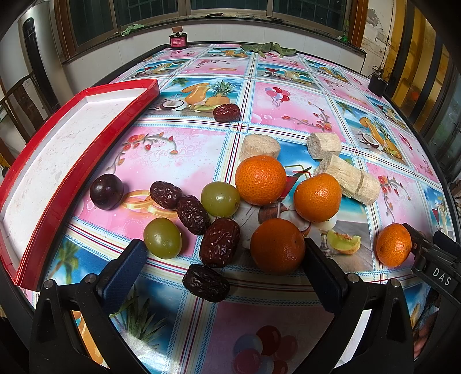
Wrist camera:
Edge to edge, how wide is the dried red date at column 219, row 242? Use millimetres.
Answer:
Approximately 20 mm.
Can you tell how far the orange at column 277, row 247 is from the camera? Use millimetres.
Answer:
Approximately 85 mm.
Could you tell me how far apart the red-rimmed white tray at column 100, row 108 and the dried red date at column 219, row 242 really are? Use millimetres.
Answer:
Approximately 292 mm.
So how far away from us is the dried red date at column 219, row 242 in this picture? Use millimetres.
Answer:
Approximately 94 mm.
